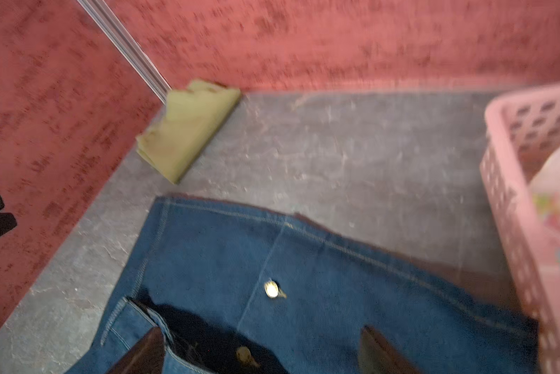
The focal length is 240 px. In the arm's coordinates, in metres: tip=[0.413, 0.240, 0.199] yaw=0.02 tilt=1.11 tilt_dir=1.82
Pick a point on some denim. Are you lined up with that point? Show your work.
Denim: at (209, 252)
Spot straight below the gripper: (336, 366)
Gap right in the picture: about -0.163 m
Gap up in the picture: about 0.137 m
Picture right, in the arm's axes = (cos(yaw), sin(yaw)) = (cos(0.02), sin(0.02)) = (1.000, 0.020)
Picture up, in the arm's axes = (-sin(yaw), cos(yaw)) = (-0.020, 1.000)
Move = gap right * picture right + gap up * picture up = -0.163 * (1.000, 0.020) + 0.137 * (-0.020, 1.000) = (-0.166, 0.134) m
Goal = tip + move = (0.413, 0.240) + (-0.166, 0.134) = (0.247, 0.374) m
Distance to move = sqrt((-0.166)^2 + 0.134^2) = 0.213 m
Lined up (within 0.02 m)? 0.213 >= 0.02, so no
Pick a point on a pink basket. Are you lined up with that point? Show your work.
Pink basket: at (533, 118)
Spot straight below the gripper: (336, 366)
Gap right in the picture: about 0.203 m
Gap up in the picture: about 0.164 m
Picture right, in the arm's axes = (cos(yaw), sin(yaw)) = (cos(0.02), sin(0.02)) = (1.000, 0.020)
Picture up, in the arm's axes = (-sin(yaw), cos(yaw)) = (-0.020, 1.000)
Move = gap right * picture right + gap up * picture up = 0.203 * (1.000, 0.020) + 0.164 * (-0.020, 1.000) = (0.200, 0.168) m
Goal = tip + move = (0.413, 0.240) + (0.200, 0.168) = (0.613, 0.408) m
Distance to move = sqrt(0.200^2 + 0.168^2) = 0.261 m
Lined up (within 0.02 m)? 0.261 >= 0.02, so no
